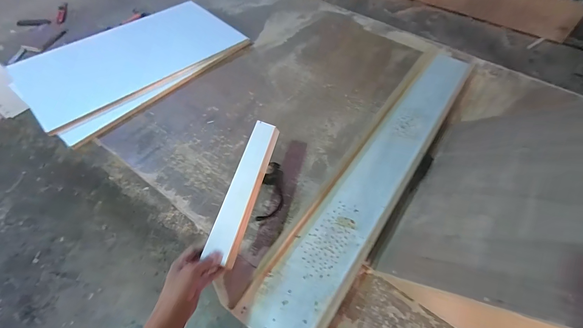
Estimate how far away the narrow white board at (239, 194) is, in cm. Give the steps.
Endpoints: (275, 125), (220, 265)
Actual span ≈ 34.1 cm
Span in the image = √((275 − 220)² + (265 − 125)²) = 150 px
Focal length ≈ 280 px
Distance from the camera = focal length × actual span ÷ span in the image = 280 × 34.1 ÷ 150 = 63.7 cm
